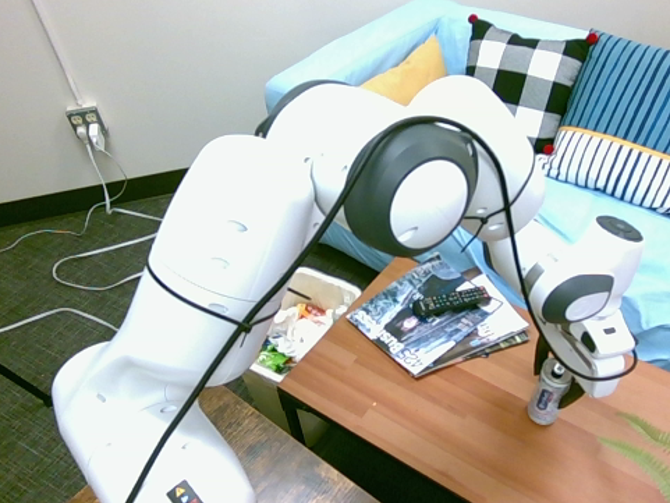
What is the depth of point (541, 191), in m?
0.540
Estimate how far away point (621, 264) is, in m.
0.727
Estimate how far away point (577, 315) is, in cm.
72.6
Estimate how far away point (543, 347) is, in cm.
94.9
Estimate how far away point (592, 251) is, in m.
0.715
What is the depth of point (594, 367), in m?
0.802
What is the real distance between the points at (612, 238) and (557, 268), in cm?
8.3
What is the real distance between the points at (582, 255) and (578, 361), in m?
0.206
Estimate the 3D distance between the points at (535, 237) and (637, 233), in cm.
13.1
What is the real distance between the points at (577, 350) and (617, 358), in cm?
6.6
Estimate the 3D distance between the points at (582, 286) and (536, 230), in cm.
11.1
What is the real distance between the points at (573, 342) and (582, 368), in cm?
4.4
